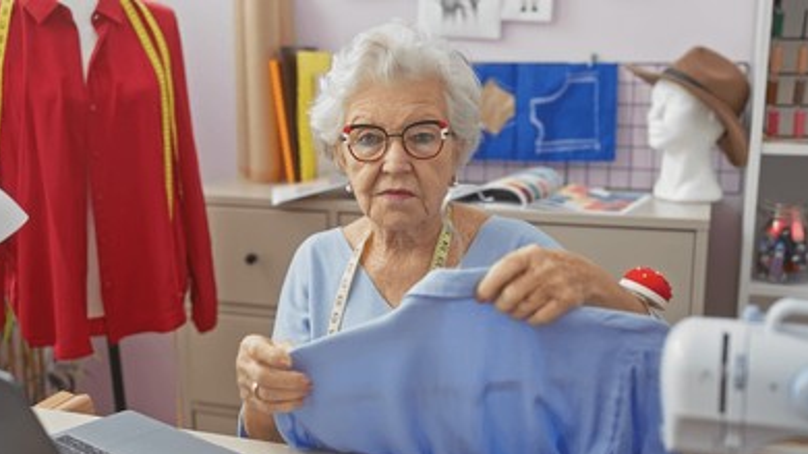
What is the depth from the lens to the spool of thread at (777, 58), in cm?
263.5
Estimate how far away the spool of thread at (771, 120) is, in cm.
266.9
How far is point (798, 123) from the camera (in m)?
2.660
